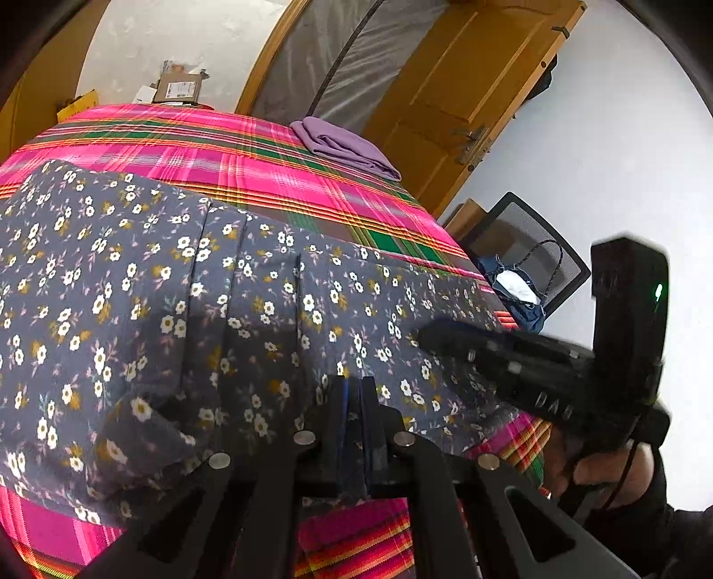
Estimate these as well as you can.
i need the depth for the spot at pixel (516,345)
17 cm.

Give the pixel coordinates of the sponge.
No sponge in view.

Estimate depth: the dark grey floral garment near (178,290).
10 cm.

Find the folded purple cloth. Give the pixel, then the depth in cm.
(348,145), 48 cm

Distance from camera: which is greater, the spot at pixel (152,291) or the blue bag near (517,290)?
The blue bag near (517,290).

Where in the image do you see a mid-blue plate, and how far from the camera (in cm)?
Not in frame.

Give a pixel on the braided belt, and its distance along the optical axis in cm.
Not visible.

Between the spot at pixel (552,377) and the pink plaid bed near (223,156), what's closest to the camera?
The spot at pixel (552,377).

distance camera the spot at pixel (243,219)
15 cm.

